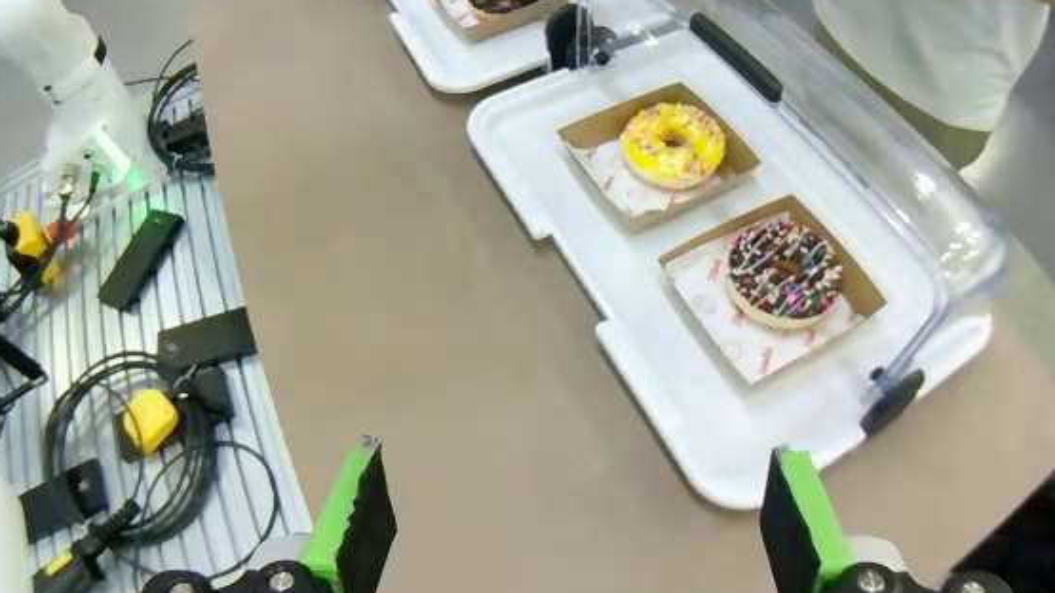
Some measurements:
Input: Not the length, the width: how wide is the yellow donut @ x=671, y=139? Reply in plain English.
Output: The yellow donut @ x=671, y=139: about 9.3 centimetres.
